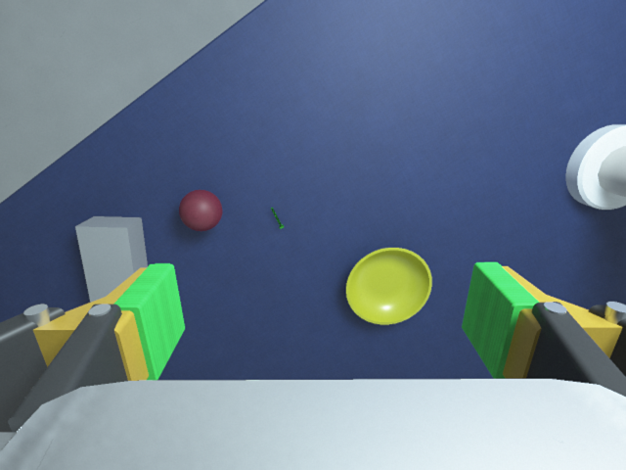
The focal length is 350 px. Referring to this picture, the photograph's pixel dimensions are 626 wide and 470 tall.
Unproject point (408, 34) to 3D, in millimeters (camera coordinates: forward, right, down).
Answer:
(331, 91, -191)

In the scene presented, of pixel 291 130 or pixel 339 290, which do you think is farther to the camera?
pixel 339 290

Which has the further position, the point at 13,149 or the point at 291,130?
the point at 13,149

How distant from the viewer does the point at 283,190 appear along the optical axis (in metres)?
0.376

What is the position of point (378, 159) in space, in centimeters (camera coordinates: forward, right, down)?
(37.0, 7.0, -8.1)

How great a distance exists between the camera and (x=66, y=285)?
1.316 feet

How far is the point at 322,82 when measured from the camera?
13.44 inches

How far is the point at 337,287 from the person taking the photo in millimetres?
421

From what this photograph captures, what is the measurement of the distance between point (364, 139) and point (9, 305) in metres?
0.452

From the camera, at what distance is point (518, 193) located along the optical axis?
15.43 inches

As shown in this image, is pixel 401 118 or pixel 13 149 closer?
pixel 401 118

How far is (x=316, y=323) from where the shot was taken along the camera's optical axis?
0.437 meters

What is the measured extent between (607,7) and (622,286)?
32.5 cm

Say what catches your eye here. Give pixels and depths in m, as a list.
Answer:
- bowl (388,286): 0.420 m
- block (111,252): 0.354 m
- ball (201,210): 0.337 m
- bolt (281,226): 0.385 m

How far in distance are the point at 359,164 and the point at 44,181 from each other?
0.330 m

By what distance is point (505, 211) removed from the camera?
1.307ft

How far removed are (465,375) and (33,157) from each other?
150.9 cm

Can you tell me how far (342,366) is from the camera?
1.519ft
